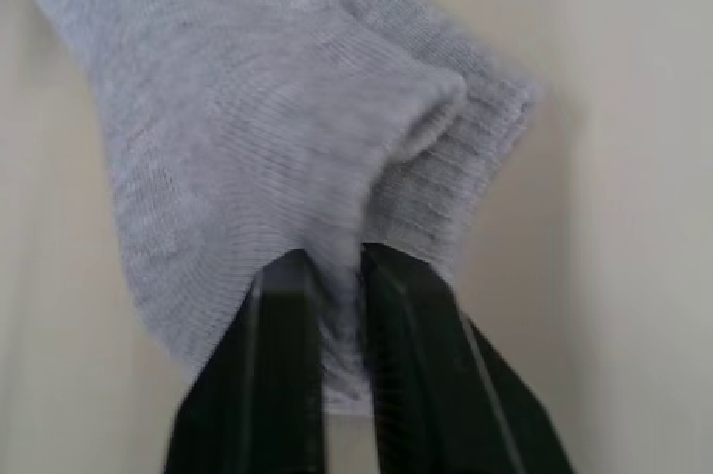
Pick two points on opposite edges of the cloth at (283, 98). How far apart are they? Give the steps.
Real size ≈ 8.1 cm
Endpoints: (109, 163), (462, 32)
Size in pixels = √((462 − 109)² + (163 − 32)²) = 377 px
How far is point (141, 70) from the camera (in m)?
0.136
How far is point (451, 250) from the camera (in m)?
0.111
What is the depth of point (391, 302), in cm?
7.5
